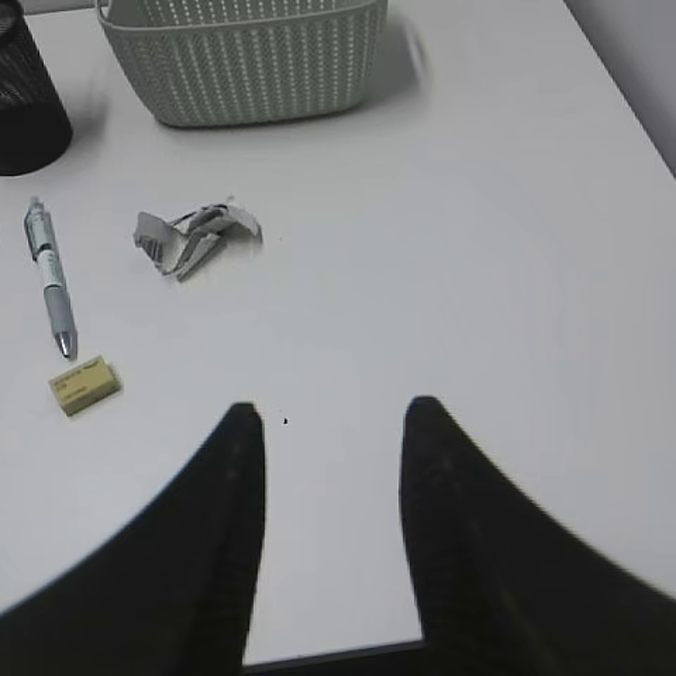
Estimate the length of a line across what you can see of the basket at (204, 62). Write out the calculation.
True size ≈ 17.5 cm
Edge pixels: (120, 63), (372, 63)
Size in the image = 372 - 120 = 252 px
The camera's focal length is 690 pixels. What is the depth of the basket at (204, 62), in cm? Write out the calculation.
Distance = focal length * true size / size in the image = 690 * 17.5 / 252 = 47.9 cm
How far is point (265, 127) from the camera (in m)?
0.52
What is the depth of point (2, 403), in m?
0.39
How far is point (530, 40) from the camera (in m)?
0.57
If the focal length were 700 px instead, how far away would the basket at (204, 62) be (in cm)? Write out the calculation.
Distance = focal length * true size / size in the image = 700 * 17.5 / 252 = 48.6 cm
